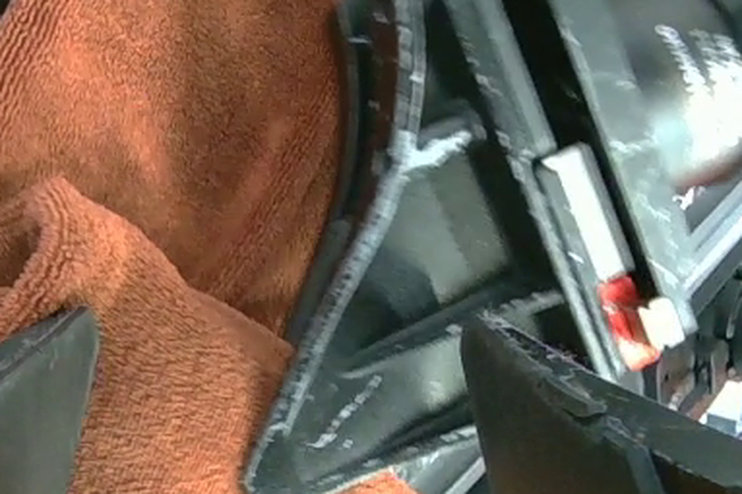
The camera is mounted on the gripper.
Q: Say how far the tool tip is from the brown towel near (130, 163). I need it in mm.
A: 66 mm
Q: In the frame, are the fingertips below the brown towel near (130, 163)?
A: yes
